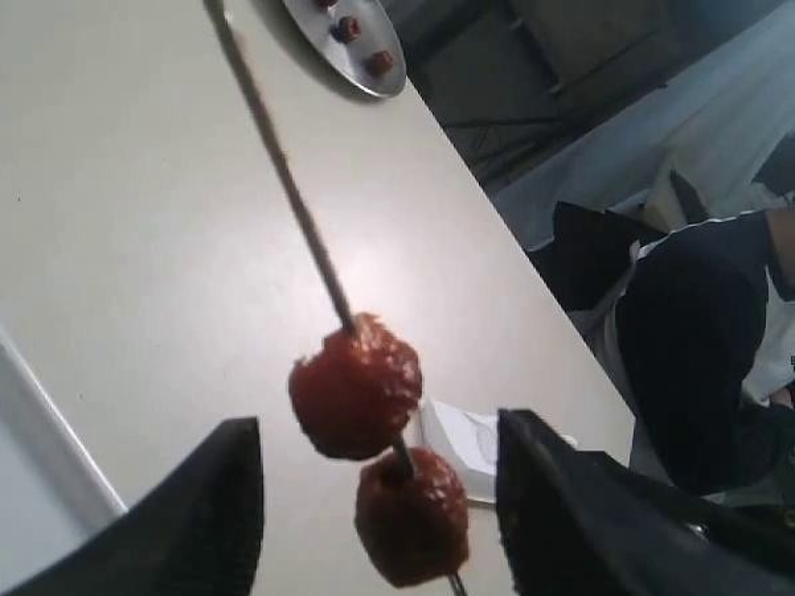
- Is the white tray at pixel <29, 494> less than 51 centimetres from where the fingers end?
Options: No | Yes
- Yes
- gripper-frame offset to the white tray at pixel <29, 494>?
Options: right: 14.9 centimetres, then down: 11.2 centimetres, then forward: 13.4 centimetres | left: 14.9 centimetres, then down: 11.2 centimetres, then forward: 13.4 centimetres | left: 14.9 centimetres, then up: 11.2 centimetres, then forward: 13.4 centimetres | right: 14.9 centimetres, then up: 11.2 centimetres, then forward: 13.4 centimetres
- left: 14.9 centimetres, then down: 11.2 centimetres, then forward: 13.4 centimetres
